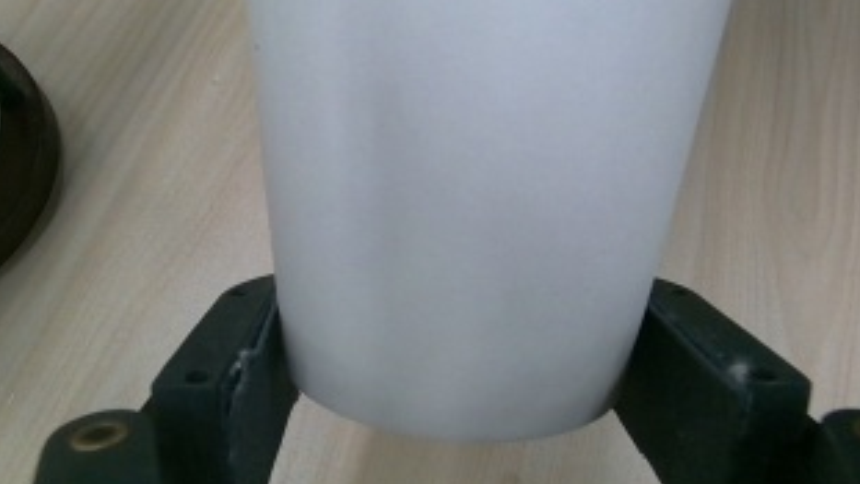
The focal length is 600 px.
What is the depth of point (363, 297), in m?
0.070
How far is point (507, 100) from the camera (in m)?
0.057
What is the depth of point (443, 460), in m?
0.165
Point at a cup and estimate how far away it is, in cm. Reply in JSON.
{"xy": [474, 181], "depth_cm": 6.1}
